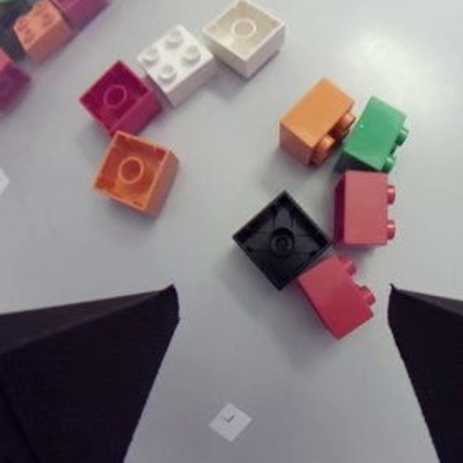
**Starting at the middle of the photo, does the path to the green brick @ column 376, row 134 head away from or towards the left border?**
away from

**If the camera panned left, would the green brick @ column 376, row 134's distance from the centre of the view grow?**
yes

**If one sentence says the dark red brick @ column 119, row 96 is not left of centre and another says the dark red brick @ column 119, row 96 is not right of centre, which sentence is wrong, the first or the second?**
the first

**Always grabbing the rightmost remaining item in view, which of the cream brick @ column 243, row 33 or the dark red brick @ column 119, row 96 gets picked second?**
the dark red brick

